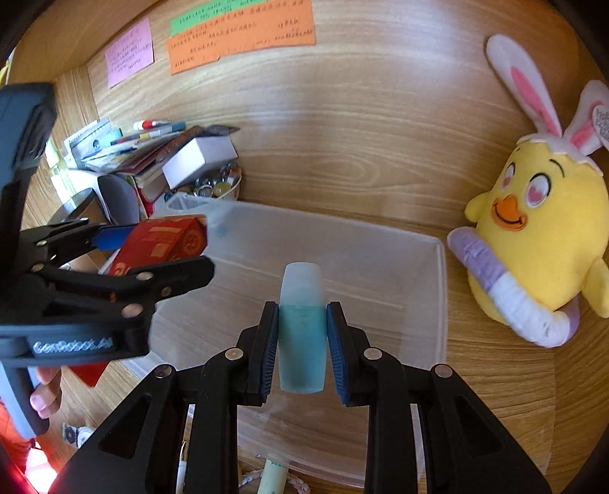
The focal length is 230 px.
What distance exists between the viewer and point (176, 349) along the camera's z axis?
18.1 cm

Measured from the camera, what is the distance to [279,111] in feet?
0.785

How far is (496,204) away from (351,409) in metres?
0.204

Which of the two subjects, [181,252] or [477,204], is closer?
[181,252]

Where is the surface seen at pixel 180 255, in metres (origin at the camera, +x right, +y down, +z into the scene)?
(-0.073, 0.002, 0.132)

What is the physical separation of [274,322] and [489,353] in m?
0.201

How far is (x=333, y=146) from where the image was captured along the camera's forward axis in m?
0.251

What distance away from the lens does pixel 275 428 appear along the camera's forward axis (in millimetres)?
134

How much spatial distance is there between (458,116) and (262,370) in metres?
0.270

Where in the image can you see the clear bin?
[438,304]

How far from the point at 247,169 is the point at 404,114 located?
0.216 metres

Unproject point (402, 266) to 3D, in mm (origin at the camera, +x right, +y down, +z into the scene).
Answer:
(83, 12, 178)

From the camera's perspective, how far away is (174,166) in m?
0.245

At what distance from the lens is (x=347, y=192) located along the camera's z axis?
0.936 feet

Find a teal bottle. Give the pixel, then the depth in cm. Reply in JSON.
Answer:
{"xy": [303, 327], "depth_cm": 10.8}

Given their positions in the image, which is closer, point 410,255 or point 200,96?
point 410,255

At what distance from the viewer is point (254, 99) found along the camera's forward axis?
0.234 m

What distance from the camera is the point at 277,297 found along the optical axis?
0.216m

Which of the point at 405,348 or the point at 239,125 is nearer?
the point at 405,348
